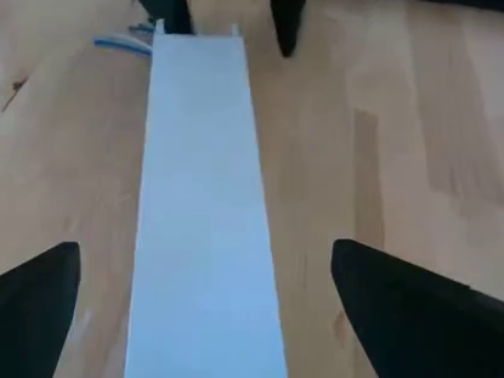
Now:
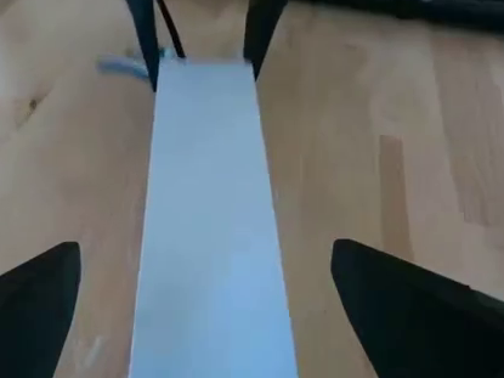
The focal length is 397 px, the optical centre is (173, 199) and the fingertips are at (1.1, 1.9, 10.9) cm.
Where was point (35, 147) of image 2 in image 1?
[21, 130]
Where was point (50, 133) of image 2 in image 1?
[35, 114]
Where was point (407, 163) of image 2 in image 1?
[381, 137]
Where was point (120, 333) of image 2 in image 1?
[111, 308]
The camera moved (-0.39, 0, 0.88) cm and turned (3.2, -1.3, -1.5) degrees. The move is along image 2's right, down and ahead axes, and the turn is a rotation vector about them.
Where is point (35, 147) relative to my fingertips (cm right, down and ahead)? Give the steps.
Match in image 1: (21, 130)
Lens distortion: small
Without the rotation = (21, 130) rotated by (-3.2, 1.3, 1.5) degrees = (34, 149)
Parallax in y = 149 - 147 = 2 px, too small to triangulate
Estimated depth ≈ 23.9 cm
Right of the camera = (x - centre x) · depth / focal length = (35 - 173) · 23.9 / 397 = -8.3 cm
Down from the camera = (y - centre y) · depth / focal length = (147 - 199) · 23.9 / 397 = -3.1 cm
From the fingertips = (right, down, depth) - fingertips = (-8.3, -3.1, 23.9) - (1.1, 1.9, 10.9) = (-9.4, -5.0, 13.0) cm
Between the fingers? no
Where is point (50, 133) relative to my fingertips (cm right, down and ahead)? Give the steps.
Match in image 1: (35, 114)
Lens distortion: small
Without the rotation = (35, 114) rotated by (-3.2, 1.3, 1.5) degrees = (48, 134)
Parallax in x = 48 - 50 = -2 px, too small to triangulate
Estimated depth ≈ 24.8 cm
Right of the camera = (x - centre x) · depth / focal length = (50 - 173) · 24.8 / 397 = -7.7 cm
Down from the camera = (y - centre y) · depth / focal length = (133 - 199) · 24.8 / 397 = -4.1 cm
From the fingertips = (right, down, depth) - fingertips = (-7.7, -4.1, 24.8) - (1.1, 1.9, 10.9) = (-8.8, -6.0, 13.9) cm
Between the fingers? no
